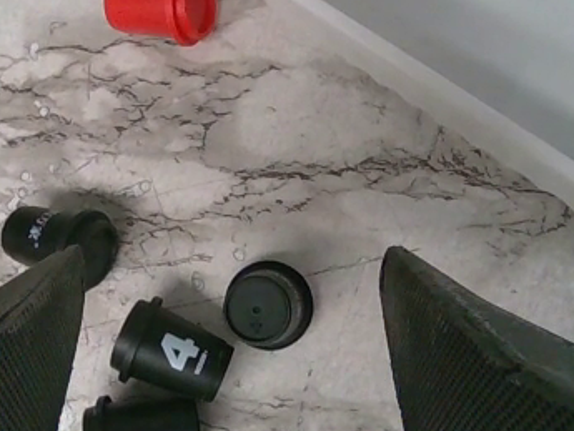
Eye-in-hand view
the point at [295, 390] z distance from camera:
27.5 centimetres.
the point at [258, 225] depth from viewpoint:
28.6 centimetres.
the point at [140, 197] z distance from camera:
29.3 centimetres.
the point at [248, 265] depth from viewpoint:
28.4 centimetres.
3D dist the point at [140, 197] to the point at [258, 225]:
5.6 centimetres.
